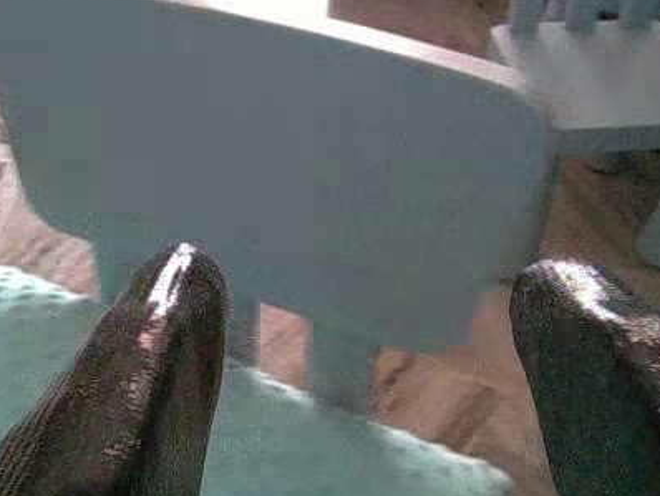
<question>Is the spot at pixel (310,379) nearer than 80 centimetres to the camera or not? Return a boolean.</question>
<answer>True</answer>
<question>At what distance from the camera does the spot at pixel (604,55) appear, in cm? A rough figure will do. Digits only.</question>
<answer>101</answer>
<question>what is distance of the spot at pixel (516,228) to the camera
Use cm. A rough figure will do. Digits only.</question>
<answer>35</answer>
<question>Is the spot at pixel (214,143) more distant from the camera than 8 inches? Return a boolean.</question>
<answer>True</answer>
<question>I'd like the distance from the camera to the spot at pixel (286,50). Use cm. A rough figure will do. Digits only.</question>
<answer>35</answer>
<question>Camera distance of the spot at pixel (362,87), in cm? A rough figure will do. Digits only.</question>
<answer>34</answer>
